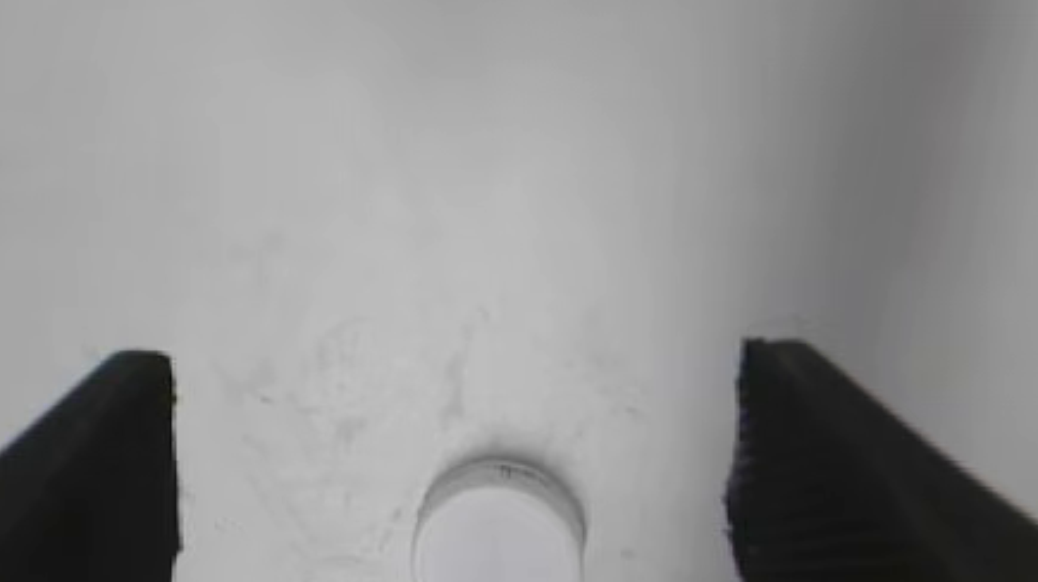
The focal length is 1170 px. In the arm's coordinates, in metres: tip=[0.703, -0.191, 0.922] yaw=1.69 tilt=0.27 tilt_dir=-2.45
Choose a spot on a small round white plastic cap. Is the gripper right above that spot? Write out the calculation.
Small round white plastic cap: at (497, 564)
Going straight down, the gripper lands at: (538, 179)
Gap right in the picture: about -0.007 m
Gap up in the picture: about -0.088 m
Picture right, in the arm's axes = (cos(yaw), sin(yaw)) = (cos(1.69), sin(1.69)) = (-0.119, 0.993)
Picture up, in the arm's axes = (-sin(yaw), cos(yaw)) = (-0.993, -0.119)
Move = gap right * picture right + gap up * picture up = -0.007 * (-0.119, 0.993) + (-0.088) * (-0.993, -0.119) = (0.088, 0.004) m
Target = tip + move = (0.703, -0.191) + (0.088, 0.004) = (0.791, -0.187) m
Length of the move = sqrt(0.088^2 + 0.004^2) = 0.088 m
Lined up (within 0.02 m)? 0.088 >= 0.02, so no
